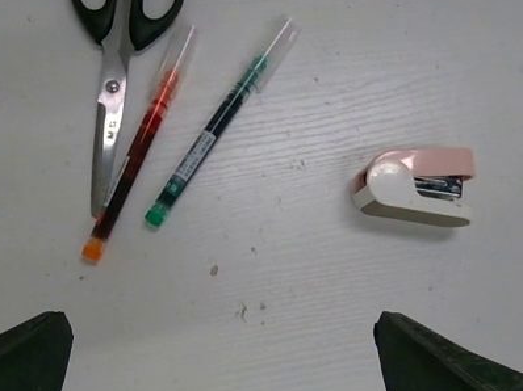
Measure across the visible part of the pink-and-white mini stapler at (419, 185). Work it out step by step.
True size ≈ 5.7 cm
Edges: (355, 181), (462, 188)
Size in pixels = √((462 - 355)² + (188 - 181)²) = 107 px
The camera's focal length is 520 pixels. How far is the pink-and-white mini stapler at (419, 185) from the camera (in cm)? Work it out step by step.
Depth = focal length · true size / size in pixels = 520 · 5.7 / 107 = 27.7 cm
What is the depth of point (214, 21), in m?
0.293
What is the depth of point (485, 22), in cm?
31.2
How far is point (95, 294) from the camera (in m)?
0.271
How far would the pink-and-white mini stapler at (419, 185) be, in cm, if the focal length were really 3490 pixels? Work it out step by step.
Depth = focal length · true size / size in pixels = 3490 · 5.7 / 107 = 185.9 cm
